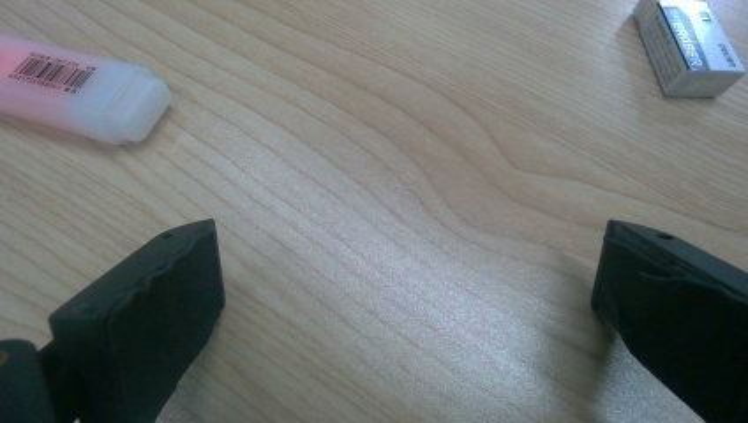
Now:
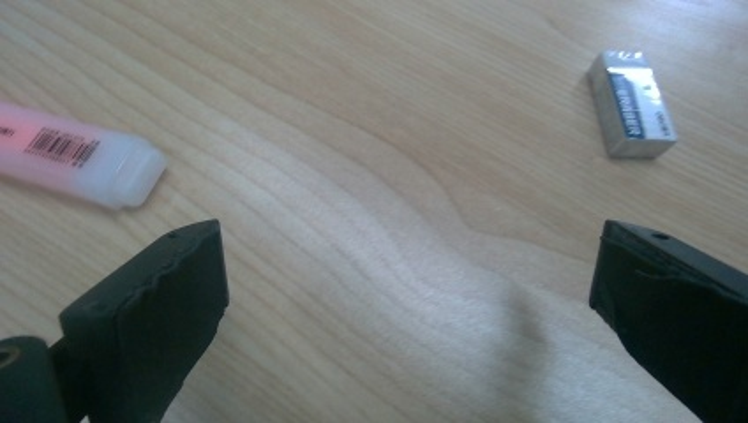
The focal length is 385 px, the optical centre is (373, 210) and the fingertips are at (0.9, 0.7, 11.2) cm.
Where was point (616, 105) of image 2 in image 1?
[672, 38]
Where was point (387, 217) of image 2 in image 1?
[421, 155]
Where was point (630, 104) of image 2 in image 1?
[688, 36]
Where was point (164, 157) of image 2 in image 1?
[169, 91]
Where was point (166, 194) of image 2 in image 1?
[171, 132]
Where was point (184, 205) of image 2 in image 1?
[191, 143]
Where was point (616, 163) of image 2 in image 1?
[672, 102]
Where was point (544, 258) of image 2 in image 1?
[600, 198]
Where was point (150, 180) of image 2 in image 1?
[153, 114]
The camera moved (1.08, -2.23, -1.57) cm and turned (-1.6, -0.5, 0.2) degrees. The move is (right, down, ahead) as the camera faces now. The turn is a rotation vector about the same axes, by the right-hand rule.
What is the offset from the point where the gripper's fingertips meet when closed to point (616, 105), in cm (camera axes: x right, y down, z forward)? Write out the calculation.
Match in image 1: (672, 38)
Lens distortion: small
With the camera's turn undone = (672, 38) rotated by (1.6, 0.5, -0.2) degrees = (681, 23)
Disparity in y = 23 − 105 = -82 px
Pixels from centre = 23 − 210 = -187 px
Depth = (focal length × move down − pixels from centre × move ahead) ÷ disparity = (385 × (-2.23) − (-187) × (-1.57)) ÷ (-82) = (-858.55 − 293.59) ÷ (-82) = -1152.14 ÷ (-82) = 14.1 cm
Right of the camera = (x − centre x) × depth ÷ focal length = (616 − 373) × 14.1 ÷ 385 = 8.9 cm
Down from the camera = (y − centre y) × depth ÷ focal length = (105 − 210) × 14.1 ÷ 385 = -3.8 cm
From the fingertips = (right, down, depth) − fingertips = (8.9, -3.8, 14.1) − (0.9, 0.7, 11.2) = (8.0, -4.5, 2.9) cm
Between the fingers? no
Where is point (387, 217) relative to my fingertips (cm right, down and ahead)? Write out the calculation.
Match in image 1: (421, 155)
Lens distortion: small
With the camera's turn undone = (421, 155) rotated by (1.6, 0.5, -0.2) degrees = (424, 144)
Disparity in y = 144 − 217 = -73 px
Pixels from centre = 144 − 210 = -66 px
Depth = (focal length × move down − pixels from centre × move ahead) ÷ disparity = (385 × (-2.23) − (-66) × (-1.57)) ÷ (-73) = (-858.55 − 103.62) ÷ (-73) = -962.17 ÷ (-73) = 13.2 cm
Right of the camera = (x − centre x) × depth ÷ focal length = (387 − 373) × 13.2 ÷ 385 = 0.5 cm
Down from the camera = (y − centre y) × depth ÷ focal length = (217 − 210) × 13.2 ÷ 385 = 0.2 cm
From the fingertips = (right, down, depth) − fingertips = (0.5, 0.2, 13.2) − (0.9, 0.7, 11.2) = (-0.4, -0.5, 2.0) cm
Between the fingers? no
